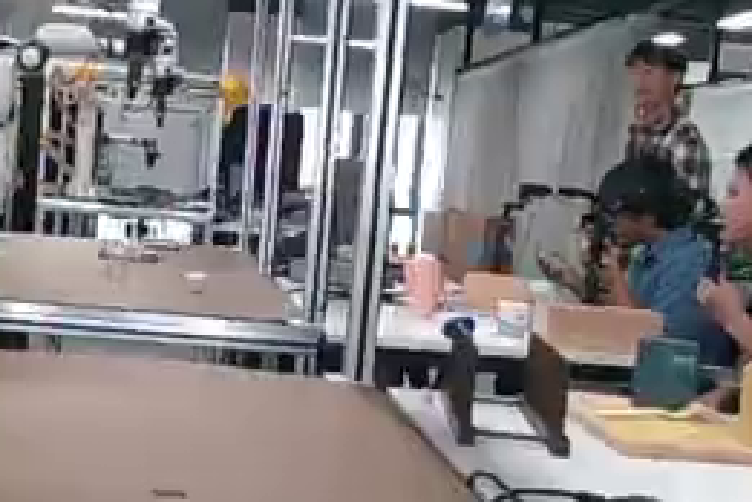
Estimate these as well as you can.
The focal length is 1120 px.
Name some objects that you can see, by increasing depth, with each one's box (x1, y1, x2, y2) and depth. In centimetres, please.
black stand: [441, 317, 570, 459]; 140.9 cm
pink cup: [403, 254, 444, 317]; 277.5 cm
cardboard box: [461, 271, 533, 312]; 289.5 cm

